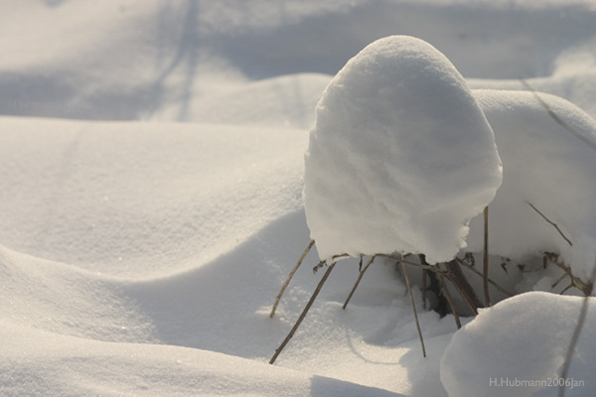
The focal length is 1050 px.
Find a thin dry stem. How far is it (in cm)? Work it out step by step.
Position in the image: (303, 314)
Edge pixels: (271, 363), (335, 262)
Span in pixels = sqrt((335 - 271)^2 + (363 - 262)^2) = 120 px
Real span ≈ 17.9 cm
Distance from the camera = focal length * real span / span in pixels = 1050 * 17.9 / 120 = 156.6 cm
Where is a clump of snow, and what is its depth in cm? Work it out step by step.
Position in the image: (398, 155)
Edge pixels: (382, 252), (416, 40)
Span in pixels = sqrt((416 - 382)^2 + (252 - 40)^2) = 215 px
Real span ≈ 29.5 cm
Distance from the camera = focal length * real span / span in pixels = 1050 * 29.5 / 215 = 144.1 cm
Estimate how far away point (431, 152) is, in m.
1.408
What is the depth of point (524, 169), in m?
1.694
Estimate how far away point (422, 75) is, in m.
1.428
